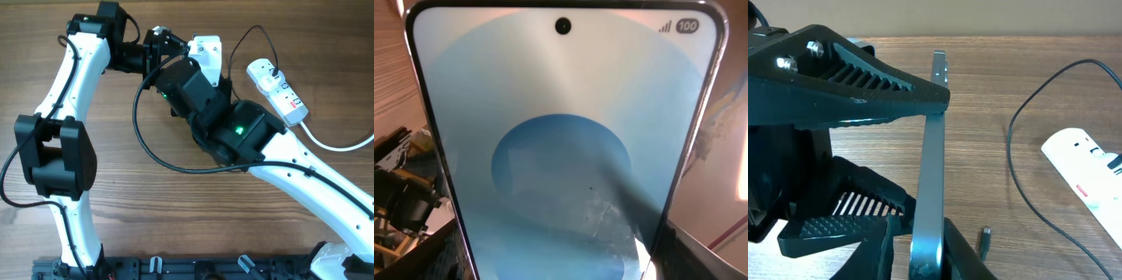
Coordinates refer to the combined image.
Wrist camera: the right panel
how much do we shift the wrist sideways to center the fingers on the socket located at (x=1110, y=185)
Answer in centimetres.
23.4 centimetres to the right.
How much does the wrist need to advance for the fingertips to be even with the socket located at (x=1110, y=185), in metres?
0.196 metres.
